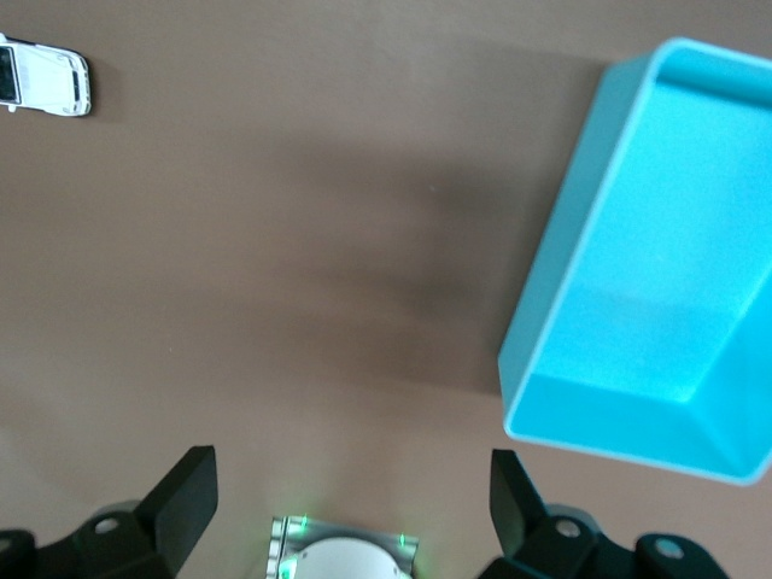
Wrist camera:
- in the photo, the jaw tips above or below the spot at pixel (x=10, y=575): above
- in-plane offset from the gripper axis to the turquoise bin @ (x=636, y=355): 273 mm right, 44 mm down
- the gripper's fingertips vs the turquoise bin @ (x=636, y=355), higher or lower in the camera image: lower
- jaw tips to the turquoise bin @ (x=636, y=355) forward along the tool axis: 317 mm
